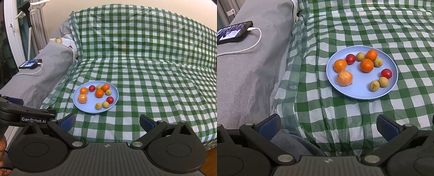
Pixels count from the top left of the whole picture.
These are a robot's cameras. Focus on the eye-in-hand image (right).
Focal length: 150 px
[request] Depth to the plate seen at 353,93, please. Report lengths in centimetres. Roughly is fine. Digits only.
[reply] 36
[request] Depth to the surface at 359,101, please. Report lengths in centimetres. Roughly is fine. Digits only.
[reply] 35
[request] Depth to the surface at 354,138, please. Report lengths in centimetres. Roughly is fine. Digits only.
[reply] 31
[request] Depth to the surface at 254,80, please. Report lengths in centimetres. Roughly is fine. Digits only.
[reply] 29
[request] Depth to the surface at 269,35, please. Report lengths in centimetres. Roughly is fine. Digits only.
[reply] 37
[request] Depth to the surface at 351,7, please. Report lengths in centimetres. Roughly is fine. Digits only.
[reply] 63
